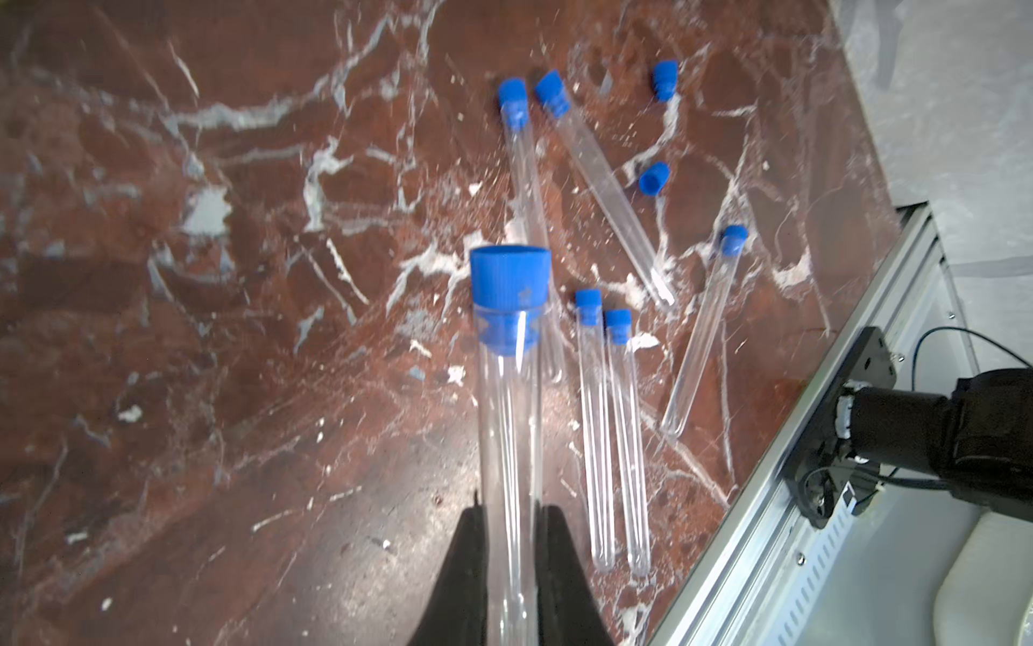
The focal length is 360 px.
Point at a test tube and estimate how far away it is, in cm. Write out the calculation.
Pixel: (733, 238)
Endpoints: (670, 436), (738, 225)
Size in the image = sqrt((738 - 670)**2 + (436 - 225)**2) = 222 px
Actual size ~ 15.8 cm
Distance = focal length * actual size / size in the image = 360 * 15.8 / 222 = 25.6 cm
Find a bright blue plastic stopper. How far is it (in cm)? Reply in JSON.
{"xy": [511, 90], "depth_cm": 19.6}
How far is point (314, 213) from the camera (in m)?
0.17
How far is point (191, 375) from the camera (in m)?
0.14
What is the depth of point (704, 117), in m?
0.28
